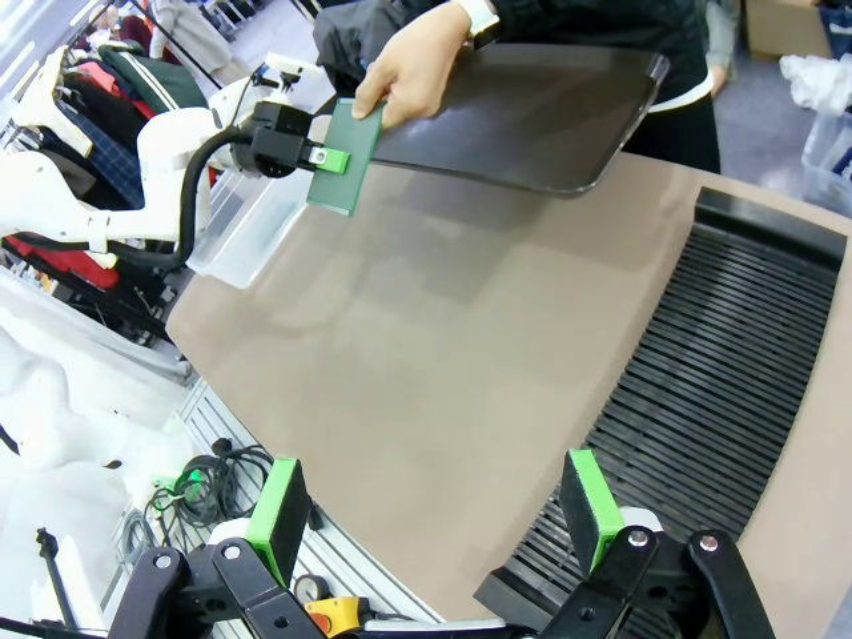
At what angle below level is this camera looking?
50°
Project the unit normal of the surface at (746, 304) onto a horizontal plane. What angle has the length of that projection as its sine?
1°
